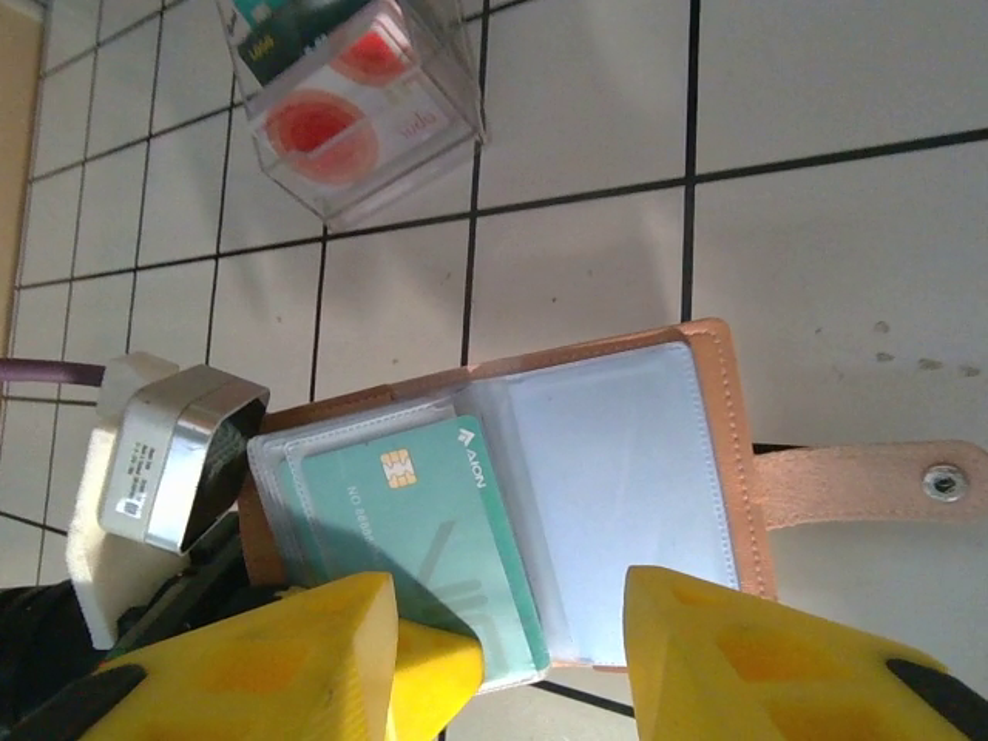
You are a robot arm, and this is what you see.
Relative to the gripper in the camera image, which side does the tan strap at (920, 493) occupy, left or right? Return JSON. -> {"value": "right"}
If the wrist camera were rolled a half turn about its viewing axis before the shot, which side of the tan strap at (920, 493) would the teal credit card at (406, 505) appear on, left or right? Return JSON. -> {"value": "right"}
